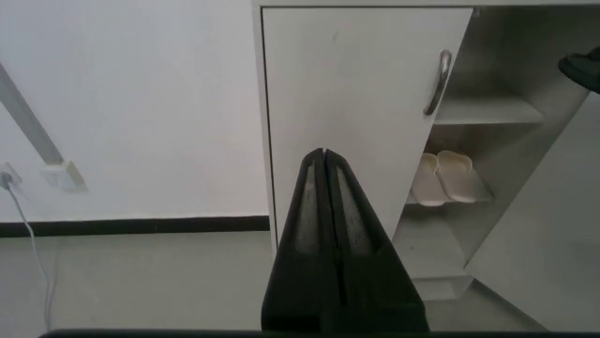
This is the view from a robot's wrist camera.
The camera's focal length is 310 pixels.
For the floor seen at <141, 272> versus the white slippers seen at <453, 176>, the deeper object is the floor.
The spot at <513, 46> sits 25.1 in from the camera.
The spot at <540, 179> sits 22.2 in from the camera.
